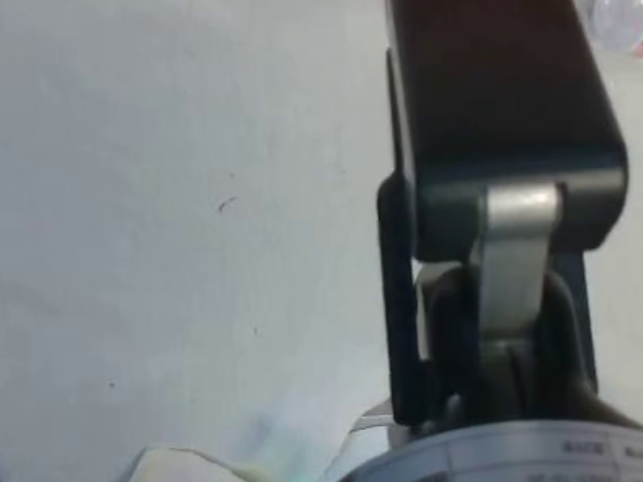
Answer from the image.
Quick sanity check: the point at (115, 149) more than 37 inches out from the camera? no
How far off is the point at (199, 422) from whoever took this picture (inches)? Roughly 31.9 inches from the viewpoint.
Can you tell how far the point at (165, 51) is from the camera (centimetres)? 56.6 centimetres from the camera.
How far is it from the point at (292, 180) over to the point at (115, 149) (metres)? About 0.112 metres, straight-line.
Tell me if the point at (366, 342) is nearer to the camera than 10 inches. no
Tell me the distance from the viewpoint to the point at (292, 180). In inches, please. 25.0 inches or so.
